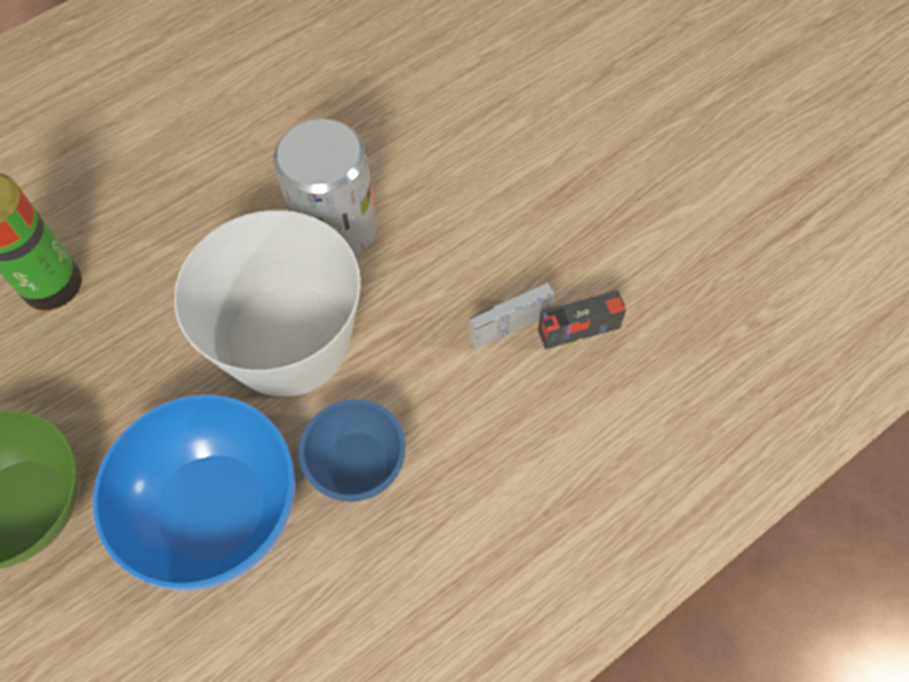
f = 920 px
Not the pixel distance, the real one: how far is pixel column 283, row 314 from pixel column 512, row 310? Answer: 19.8 centimeters.
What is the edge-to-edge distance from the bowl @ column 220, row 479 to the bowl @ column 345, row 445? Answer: 0.6 centimeters.
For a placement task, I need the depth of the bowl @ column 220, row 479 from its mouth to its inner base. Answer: 4.8 centimeters.
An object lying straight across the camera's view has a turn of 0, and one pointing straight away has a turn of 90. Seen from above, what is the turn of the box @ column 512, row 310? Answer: 26°.
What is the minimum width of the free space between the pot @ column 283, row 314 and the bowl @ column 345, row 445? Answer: 2.7 centimeters.
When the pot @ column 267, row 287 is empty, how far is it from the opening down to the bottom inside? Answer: 8.7 centimeters.
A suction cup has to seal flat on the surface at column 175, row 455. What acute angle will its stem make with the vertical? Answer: 37°.
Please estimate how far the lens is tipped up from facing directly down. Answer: 27°.
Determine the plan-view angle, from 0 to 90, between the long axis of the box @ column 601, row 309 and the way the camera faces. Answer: 75°.
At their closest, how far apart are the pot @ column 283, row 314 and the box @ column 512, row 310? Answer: 9.2 centimeters.
